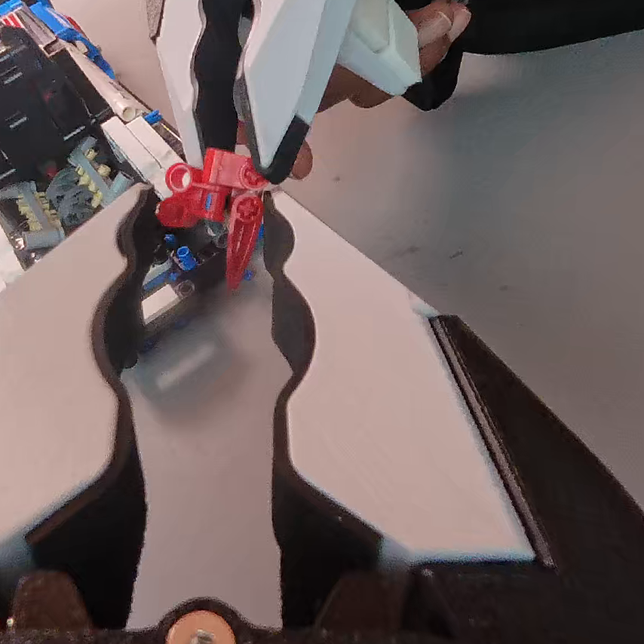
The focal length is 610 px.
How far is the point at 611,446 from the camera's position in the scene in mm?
193

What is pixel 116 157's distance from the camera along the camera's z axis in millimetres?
255

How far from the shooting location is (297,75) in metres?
0.13

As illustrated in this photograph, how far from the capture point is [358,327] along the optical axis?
0.10 m

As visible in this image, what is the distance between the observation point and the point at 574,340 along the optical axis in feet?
0.69

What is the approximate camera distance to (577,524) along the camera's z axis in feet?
0.24

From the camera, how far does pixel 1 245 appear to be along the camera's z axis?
0.21m

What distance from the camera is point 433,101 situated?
0.877ft
